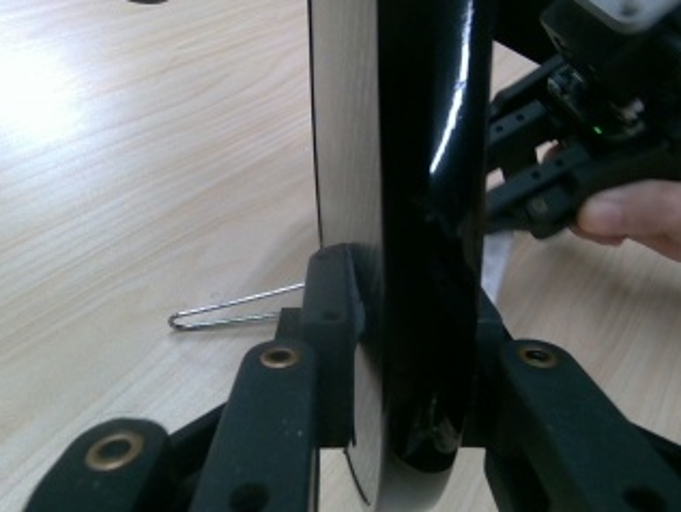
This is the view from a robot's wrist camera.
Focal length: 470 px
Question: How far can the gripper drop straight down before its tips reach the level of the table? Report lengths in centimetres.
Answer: 11.1 cm

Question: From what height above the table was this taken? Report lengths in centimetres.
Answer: 20.0 cm

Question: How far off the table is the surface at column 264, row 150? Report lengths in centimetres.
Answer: 0.0 cm

